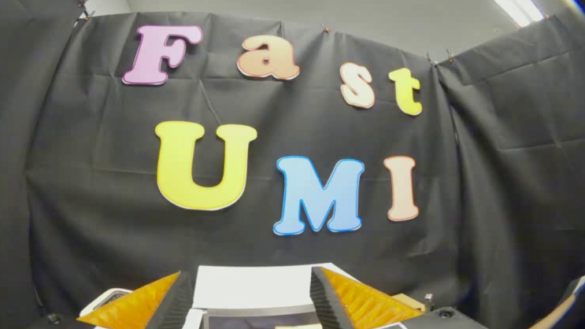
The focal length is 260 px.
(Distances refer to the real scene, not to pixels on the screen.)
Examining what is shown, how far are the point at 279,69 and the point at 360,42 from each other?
20.90 inches

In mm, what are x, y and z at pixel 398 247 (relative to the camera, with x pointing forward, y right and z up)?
(974, 475, -401)

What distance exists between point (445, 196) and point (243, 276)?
99.0 cm

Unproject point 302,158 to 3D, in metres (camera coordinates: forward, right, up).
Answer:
(0.939, 0.039, 0.025)

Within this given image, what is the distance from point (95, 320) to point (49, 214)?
2.874ft

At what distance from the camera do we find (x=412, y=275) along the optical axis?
37.52 inches

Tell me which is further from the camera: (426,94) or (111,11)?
(111,11)

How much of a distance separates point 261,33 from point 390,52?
712 mm

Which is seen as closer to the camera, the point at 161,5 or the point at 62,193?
the point at 62,193

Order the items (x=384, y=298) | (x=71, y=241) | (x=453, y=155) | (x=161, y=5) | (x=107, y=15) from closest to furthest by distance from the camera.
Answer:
(x=384, y=298)
(x=71, y=241)
(x=107, y=15)
(x=453, y=155)
(x=161, y=5)

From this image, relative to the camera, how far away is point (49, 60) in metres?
0.54

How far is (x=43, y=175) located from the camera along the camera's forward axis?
54.3 centimetres

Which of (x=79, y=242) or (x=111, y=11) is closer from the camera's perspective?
(x=79, y=242)

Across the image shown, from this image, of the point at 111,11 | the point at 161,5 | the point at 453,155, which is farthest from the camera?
the point at 161,5

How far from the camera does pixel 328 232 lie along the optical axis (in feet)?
3.02

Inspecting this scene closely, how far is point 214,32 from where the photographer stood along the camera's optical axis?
3.048 ft

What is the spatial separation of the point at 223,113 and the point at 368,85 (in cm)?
68.5

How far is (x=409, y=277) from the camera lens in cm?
95.0

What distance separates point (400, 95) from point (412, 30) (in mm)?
1841

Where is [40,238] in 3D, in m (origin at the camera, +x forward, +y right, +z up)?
(0.501, -0.851, -0.308)

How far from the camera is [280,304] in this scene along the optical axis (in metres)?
0.46

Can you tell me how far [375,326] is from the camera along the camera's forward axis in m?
0.08

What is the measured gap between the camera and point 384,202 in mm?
1000
